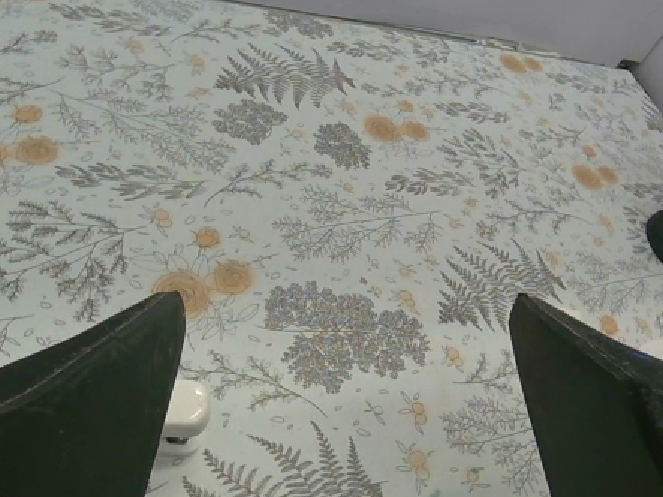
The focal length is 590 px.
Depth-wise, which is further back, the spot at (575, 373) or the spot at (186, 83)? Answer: The spot at (186, 83)
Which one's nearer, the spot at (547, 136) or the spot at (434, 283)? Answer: The spot at (434, 283)
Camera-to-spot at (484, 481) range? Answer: Approximately 16.0 in
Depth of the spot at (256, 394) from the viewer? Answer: Approximately 15.4 in
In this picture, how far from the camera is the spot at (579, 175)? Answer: Approximately 26.4 in
